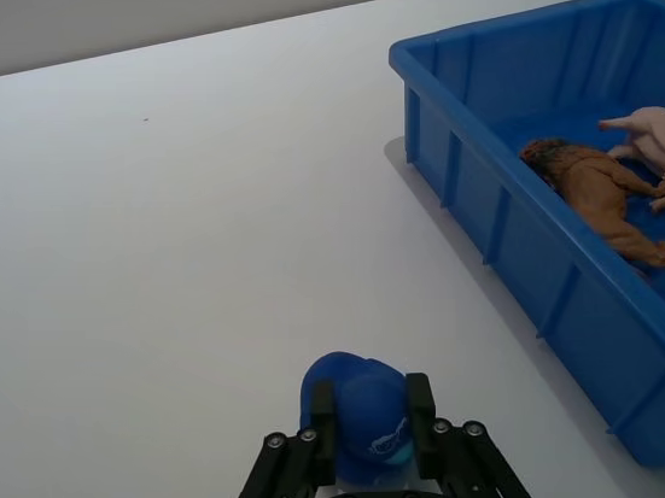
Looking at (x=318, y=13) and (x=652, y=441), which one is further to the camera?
(x=318, y=13)

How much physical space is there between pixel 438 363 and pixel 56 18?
43.5cm

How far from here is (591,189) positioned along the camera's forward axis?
0.222 m

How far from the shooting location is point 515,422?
0.637 ft

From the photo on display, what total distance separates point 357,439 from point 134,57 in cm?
39.2

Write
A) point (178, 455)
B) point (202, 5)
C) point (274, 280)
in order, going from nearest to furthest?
1. point (178, 455)
2. point (274, 280)
3. point (202, 5)

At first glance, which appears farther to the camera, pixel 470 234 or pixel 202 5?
pixel 202 5

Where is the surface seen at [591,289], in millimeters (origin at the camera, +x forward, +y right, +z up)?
(163, 90, -14)

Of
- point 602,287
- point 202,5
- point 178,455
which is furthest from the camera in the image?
point 202,5

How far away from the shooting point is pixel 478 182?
0.222 m

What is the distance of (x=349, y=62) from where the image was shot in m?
0.391

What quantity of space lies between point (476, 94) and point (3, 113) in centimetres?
34.6

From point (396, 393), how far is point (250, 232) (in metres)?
0.137

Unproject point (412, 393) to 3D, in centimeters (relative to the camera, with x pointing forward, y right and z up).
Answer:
(16.2, 2.7, -4.9)

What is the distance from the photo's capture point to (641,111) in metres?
0.264

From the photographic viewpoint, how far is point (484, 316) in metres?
0.226

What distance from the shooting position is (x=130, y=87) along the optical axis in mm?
379

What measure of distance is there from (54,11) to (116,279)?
0.303 m

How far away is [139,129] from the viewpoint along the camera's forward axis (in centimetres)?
33.9

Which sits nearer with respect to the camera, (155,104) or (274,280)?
(274,280)

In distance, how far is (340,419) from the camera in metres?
0.163

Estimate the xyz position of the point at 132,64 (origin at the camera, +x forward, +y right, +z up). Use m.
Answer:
(0.408, -0.173, 0.159)

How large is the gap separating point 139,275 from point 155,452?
0.094m
